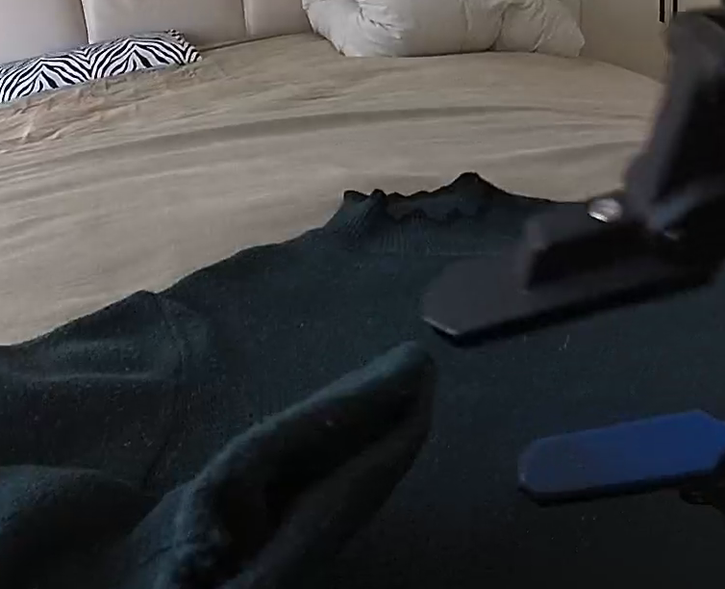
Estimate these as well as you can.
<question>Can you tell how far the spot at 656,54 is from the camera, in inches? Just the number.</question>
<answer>75.4</answer>
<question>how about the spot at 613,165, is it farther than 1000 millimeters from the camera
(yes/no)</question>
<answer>No.</answer>
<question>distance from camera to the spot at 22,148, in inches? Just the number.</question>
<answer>25.0</answer>
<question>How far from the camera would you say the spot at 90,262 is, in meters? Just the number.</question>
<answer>0.303</answer>
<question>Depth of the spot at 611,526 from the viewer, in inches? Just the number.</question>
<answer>6.5</answer>
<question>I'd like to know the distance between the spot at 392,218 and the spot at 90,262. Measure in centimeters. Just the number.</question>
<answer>17.0</answer>
